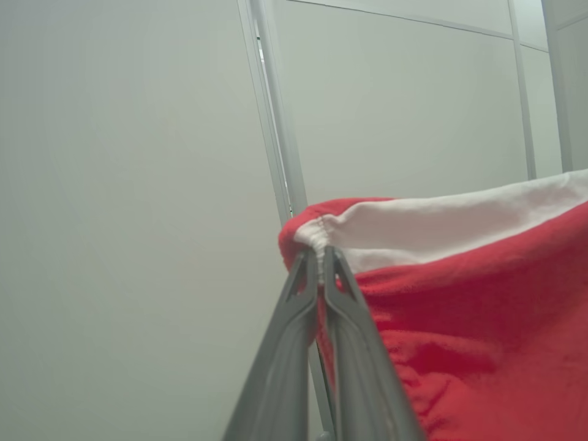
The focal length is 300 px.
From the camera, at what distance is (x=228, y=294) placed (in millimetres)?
627

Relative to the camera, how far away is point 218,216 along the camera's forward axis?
23.97 inches

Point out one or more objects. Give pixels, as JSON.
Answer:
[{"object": "white band", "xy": [471, 212]}]

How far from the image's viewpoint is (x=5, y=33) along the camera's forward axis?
1.457 ft

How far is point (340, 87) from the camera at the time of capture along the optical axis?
2.154 ft

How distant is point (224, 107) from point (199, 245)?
0.865ft

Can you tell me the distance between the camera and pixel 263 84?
1.915ft

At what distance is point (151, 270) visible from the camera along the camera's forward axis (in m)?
0.57

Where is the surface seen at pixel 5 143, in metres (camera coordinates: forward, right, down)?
(0.457, -0.411, -0.111)

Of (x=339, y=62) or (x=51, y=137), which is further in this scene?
(x=339, y=62)

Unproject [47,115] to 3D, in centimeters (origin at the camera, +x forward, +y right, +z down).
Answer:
(46.7, -35.8, -15.3)

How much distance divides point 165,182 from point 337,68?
1.394 ft

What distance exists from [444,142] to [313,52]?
43.5 centimetres

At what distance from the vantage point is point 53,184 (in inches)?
19.50

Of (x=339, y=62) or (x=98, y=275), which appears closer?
(x=98, y=275)

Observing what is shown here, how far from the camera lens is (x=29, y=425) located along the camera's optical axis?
1.576ft

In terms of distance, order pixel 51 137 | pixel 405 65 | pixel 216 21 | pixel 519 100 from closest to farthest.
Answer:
pixel 51 137 → pixel 216 21 → pixel 405 65 → pixel 519 100

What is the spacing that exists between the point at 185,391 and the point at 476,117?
1.03m
